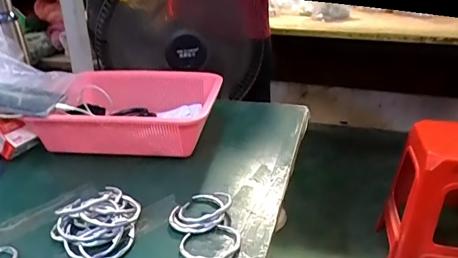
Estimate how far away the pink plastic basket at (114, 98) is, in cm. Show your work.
Edges: (22, 118), (204, 123)
True size ≈ 30.7 cm
Apparent size = sqrt((204 - 22)^2 + (123 - 118)^2) = 182 px
Focal length ≈ 400 px
Depth = focal length * true size / apparent size = 400 * 30.7 / 182 = 67.5 cm
